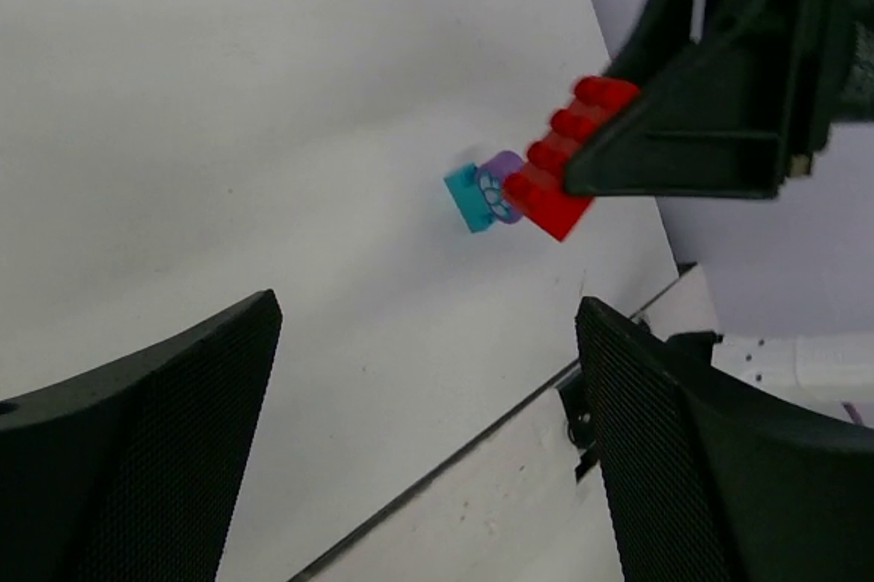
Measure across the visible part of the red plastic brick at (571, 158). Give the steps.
Real size: about 6.4 cm
Edge pixels: (530, 217), (626, 82)
Size in pixels = sqrt((626 - 530)^2 + (217 - 82)^2) = 166 px
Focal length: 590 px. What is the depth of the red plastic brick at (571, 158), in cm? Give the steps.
Depth = focal length * real size / size in pixels = 590 * 6.4 / 166 = 22.7 cm
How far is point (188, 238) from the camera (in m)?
0.42
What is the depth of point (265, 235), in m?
0.46
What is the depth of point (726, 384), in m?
0.09
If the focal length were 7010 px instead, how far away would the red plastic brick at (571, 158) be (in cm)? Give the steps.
Depth = focal length * real size / size in pixels = 7010 * 6.4 / 166 = 270.3 cm
